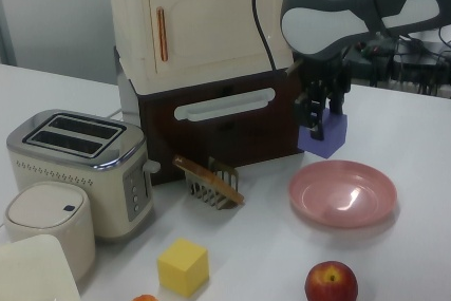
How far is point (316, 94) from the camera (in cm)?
102.8
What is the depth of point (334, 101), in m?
1.098
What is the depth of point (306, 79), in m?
1.014
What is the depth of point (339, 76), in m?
1.086
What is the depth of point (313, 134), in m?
1.083
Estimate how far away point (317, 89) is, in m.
1.026
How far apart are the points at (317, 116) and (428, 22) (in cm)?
35.2
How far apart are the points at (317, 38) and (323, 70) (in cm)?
18.9
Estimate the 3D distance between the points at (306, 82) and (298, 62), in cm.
3.6
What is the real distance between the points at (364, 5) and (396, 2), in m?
0.039
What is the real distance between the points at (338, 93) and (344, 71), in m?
0.039
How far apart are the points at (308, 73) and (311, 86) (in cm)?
2.4
